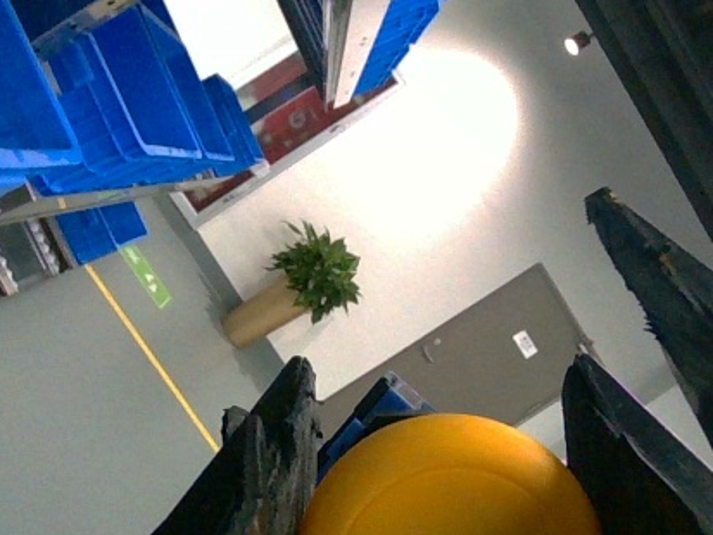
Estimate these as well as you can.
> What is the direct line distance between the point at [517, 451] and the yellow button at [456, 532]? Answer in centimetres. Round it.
1 centimeter
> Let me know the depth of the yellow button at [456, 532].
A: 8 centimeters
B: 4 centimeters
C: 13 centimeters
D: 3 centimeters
A
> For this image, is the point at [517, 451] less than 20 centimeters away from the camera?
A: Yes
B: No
A
